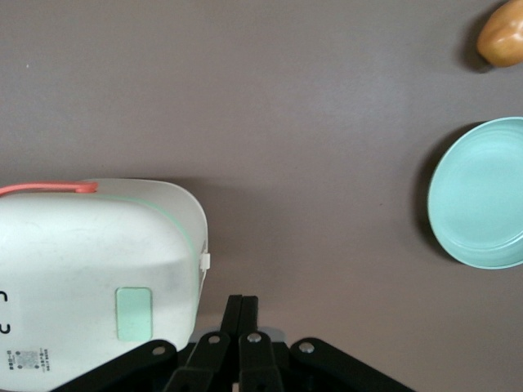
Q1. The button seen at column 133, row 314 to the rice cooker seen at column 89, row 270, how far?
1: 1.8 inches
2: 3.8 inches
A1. 1

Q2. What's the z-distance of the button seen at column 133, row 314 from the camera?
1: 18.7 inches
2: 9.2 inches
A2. 2

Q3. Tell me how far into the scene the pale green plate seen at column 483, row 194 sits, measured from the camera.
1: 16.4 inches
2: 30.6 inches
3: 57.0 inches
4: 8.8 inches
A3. 1

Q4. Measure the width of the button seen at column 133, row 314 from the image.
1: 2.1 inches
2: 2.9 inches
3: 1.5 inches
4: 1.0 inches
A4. 4

